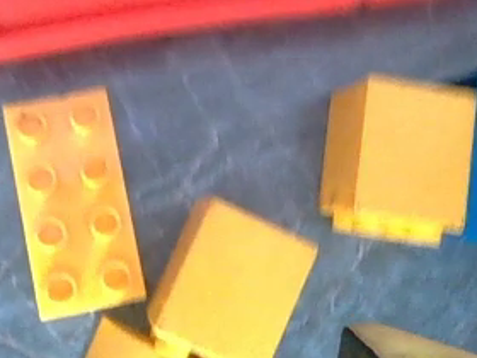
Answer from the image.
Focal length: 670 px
Prompt: If you packed items into a bag while scanning the picture left to right, would the cube at (235, 280) go in after the flat brick at (74, 202)?
Options: yes | no
Response: yes

Prompt: In the camera view, does sliding the cube at (235, 280) away from the flat brick at (74, 202) mean moving it right or left?
Options: left | right
Response: right

